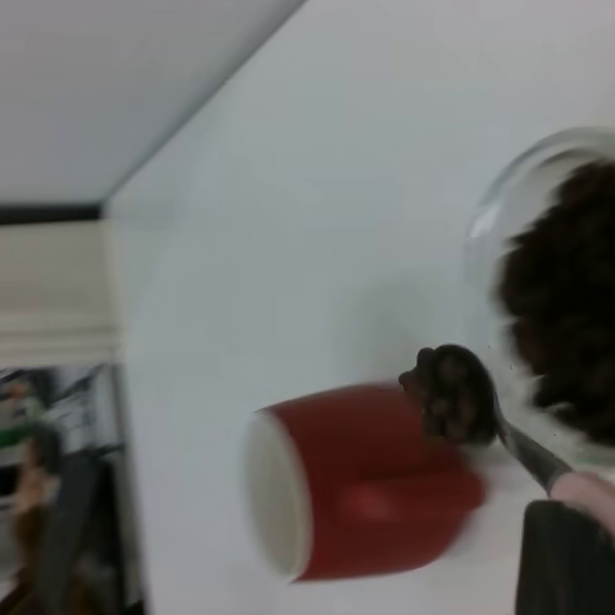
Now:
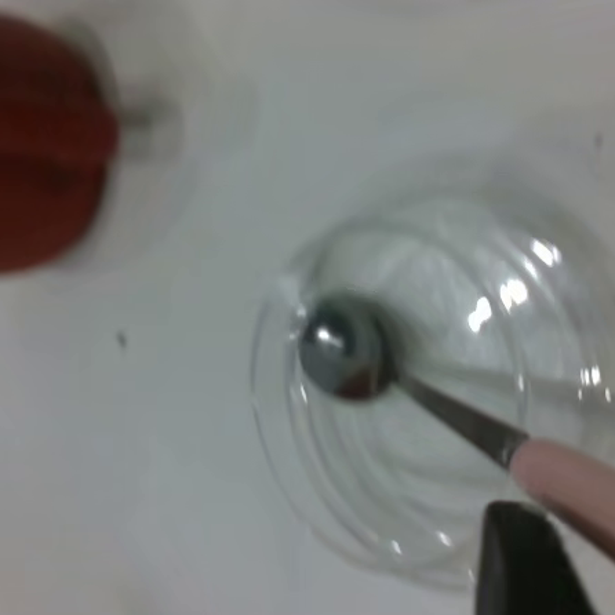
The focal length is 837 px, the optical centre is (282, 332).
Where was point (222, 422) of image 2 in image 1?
out of view
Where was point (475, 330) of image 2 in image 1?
out of view
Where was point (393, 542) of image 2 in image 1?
out of view
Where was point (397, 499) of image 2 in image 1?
out of view
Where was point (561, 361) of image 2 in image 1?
out of view
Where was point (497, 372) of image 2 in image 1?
out of view
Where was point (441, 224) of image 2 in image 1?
out of view
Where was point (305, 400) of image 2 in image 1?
out of view
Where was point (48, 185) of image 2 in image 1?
[433, 517]
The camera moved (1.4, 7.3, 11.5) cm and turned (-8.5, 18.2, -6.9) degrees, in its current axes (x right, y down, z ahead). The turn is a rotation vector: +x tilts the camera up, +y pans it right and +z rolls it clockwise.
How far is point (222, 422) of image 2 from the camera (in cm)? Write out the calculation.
Same point in image 1: out of view, so can't triangulate
Depth by eye ≈ 25.0 cm
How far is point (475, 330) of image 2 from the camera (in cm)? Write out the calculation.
Same point in image 1: out of view, so can't triangulate
Depth by eye ≈ 18.3 cm
